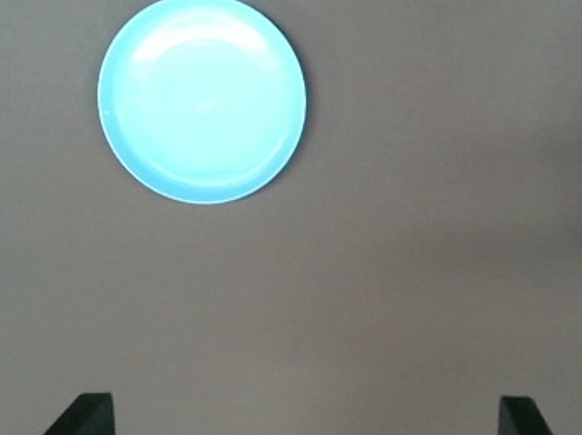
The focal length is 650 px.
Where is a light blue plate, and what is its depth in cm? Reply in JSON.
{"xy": [201, 79], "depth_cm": 58.5}
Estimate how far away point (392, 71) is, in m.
0.589
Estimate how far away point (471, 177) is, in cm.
60.7
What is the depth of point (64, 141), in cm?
60.1
